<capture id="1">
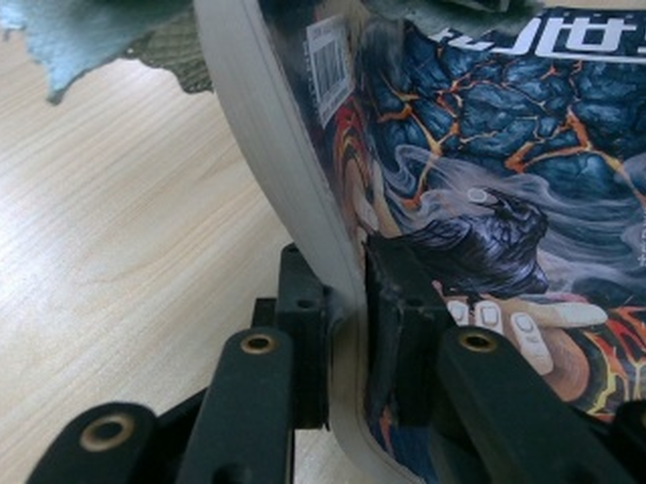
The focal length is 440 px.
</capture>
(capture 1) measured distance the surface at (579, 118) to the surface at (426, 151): 6 centimetres
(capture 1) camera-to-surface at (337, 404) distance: 9 centimetres
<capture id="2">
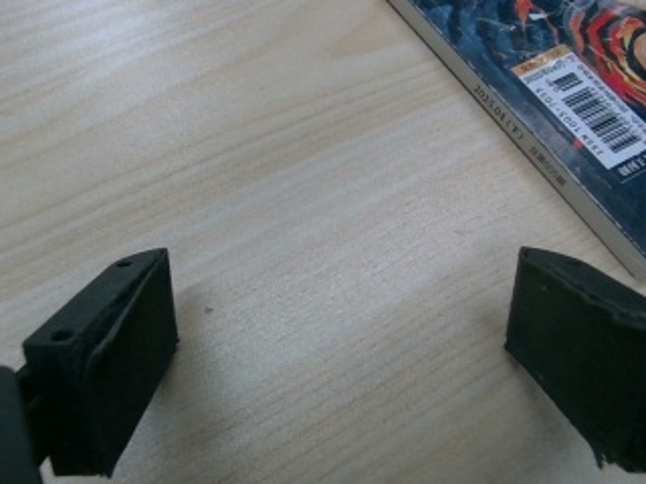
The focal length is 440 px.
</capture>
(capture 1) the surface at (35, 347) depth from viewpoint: 15 centimetres
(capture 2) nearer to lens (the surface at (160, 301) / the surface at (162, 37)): the surface at (160, 301)
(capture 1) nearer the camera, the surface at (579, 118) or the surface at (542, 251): the surface at (542, 251)
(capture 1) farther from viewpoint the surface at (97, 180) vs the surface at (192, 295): the surface at (97, 180)
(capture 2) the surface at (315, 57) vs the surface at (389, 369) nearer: the surface at (389, 369)
